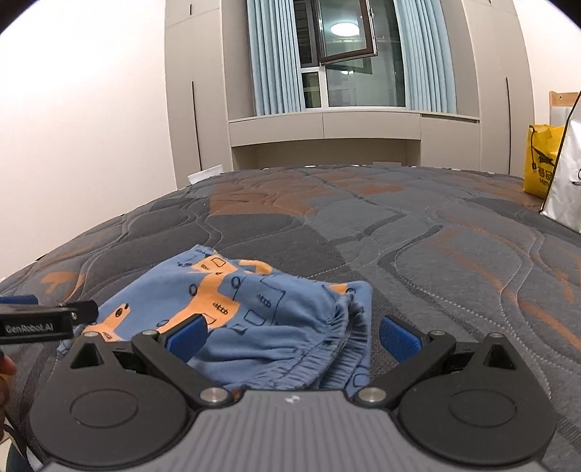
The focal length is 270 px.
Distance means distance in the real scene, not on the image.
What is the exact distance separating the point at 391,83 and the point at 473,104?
3.246ft

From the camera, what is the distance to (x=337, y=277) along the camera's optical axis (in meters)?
0.297

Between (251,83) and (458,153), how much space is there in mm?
1831

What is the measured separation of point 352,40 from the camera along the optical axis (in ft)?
6.259

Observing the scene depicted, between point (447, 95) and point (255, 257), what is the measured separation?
2.327 meters

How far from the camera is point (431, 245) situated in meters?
0.356

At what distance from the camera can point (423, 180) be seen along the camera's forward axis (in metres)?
0.840

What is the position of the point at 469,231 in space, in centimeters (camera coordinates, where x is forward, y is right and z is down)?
(40.2, 30.9, -4.1)

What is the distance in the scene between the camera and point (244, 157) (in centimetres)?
205.2

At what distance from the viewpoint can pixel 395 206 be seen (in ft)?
1.824

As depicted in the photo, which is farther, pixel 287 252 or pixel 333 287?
pixel 287 252

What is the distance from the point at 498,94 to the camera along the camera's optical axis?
4.100 feet

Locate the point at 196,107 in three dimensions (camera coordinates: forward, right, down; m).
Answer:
(1.769, -0.749, -1.139)

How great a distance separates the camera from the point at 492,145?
142.0cm

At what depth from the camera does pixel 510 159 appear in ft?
4.625

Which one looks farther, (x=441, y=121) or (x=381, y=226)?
(x=441, y=121)

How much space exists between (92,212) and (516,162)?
115.72 inches

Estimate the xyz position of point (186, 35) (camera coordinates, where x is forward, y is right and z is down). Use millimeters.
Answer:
(1519, -876, -1779)

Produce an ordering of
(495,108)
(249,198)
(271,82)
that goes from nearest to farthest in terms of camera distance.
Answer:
1. (249,198)
2. (495,108)
3. (271,82)

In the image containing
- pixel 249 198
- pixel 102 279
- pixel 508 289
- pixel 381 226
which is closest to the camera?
pixel 508 289

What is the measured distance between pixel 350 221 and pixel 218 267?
0.286 m

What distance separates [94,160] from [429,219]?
5.878 ft

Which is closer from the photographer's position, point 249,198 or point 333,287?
point 333,287
